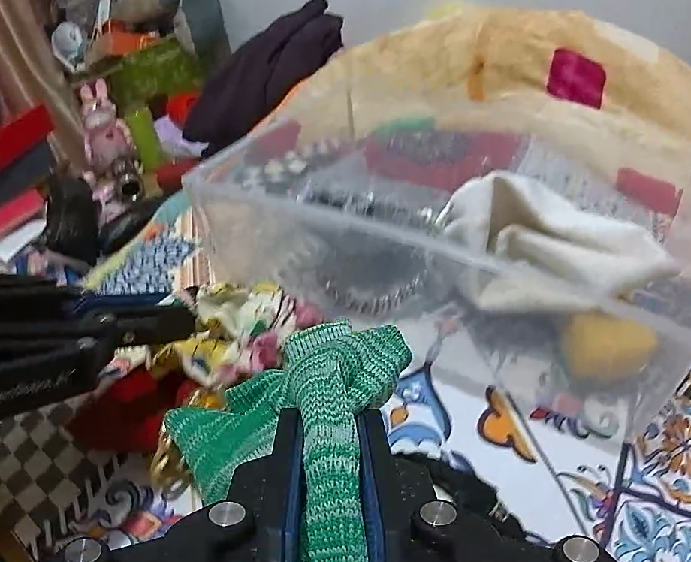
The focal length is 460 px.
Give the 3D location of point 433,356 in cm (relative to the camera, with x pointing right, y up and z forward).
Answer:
(4.2, -3.6, 21.8)

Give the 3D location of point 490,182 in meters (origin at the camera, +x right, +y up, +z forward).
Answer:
(0.071, 0.049, 0.216)

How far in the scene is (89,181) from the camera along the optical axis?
1074 mm

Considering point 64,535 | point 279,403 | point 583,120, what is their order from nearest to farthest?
point 279,403 → point 64,535 → point 583,120

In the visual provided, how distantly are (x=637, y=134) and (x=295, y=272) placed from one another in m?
0.538

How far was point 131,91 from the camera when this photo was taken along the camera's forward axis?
1.445 m

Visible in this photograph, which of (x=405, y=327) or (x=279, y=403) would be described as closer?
(x=279, y=403)

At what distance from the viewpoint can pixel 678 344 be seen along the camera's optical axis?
0.130 meters

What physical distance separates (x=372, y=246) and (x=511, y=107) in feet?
1.542

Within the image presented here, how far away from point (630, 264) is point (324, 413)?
0.515 ft

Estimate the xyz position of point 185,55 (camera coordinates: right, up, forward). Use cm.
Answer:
(-60.4, 88.2, 156.8)

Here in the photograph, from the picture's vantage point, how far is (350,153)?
352 millimetres

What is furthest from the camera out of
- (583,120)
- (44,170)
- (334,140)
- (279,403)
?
(44,170)

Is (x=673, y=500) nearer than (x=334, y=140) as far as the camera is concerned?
Yes

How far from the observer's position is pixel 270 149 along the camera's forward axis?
0.279 meters

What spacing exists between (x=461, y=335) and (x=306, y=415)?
0.338 feet

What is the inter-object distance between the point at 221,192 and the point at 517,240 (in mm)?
149

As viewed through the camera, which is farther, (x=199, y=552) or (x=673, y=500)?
(x=673, y=500)

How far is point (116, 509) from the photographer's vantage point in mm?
173

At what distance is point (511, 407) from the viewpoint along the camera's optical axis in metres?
0.199

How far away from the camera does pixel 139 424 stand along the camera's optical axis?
7.51 inches

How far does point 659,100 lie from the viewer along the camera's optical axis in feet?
1.753

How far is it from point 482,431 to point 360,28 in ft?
5.271
